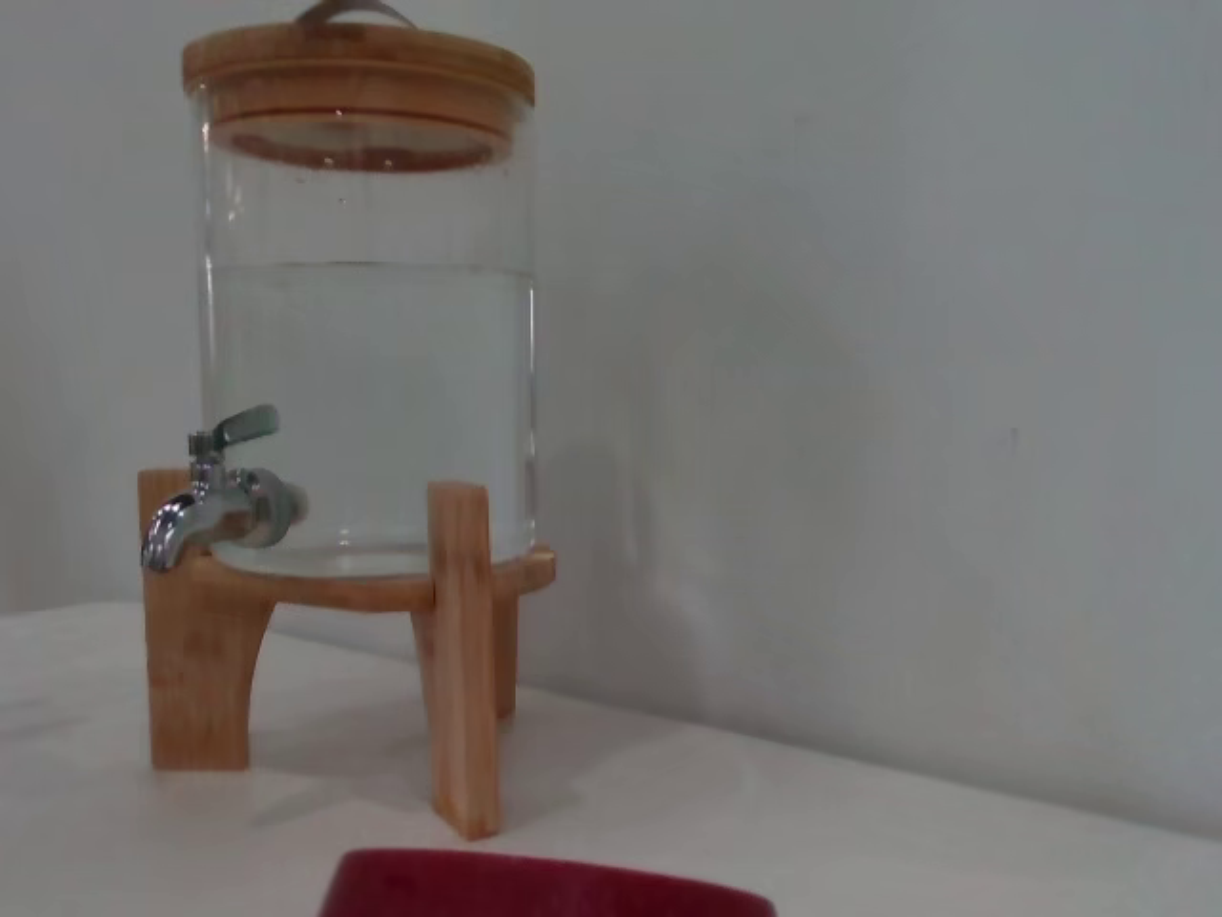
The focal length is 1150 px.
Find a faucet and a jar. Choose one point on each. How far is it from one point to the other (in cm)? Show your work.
Faucet: at (249, 507), depth ≈ 47.6 cm
Jar: at (367, 151), depth ≈ 47.3 cm
Difference in the image plane ≈ 15.3 cm
Depth difference = 47.6 - 47.3 = 0.3 cm
Distance = √(difference in the image plane² + depth difference²) = √(15.3² + 0.3²) = 15.3 cm
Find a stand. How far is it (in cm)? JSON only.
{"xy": [205, 610], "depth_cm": 54.3}
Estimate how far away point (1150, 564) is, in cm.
49.2
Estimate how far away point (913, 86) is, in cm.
52.8
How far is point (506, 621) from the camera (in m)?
0.616
